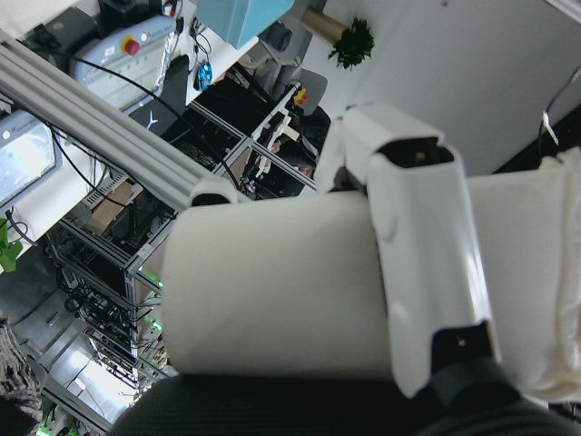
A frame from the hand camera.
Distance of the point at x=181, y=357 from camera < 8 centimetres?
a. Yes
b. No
b
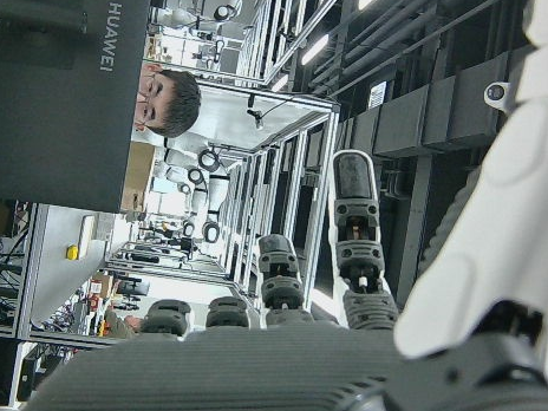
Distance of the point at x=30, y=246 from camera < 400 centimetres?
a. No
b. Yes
b
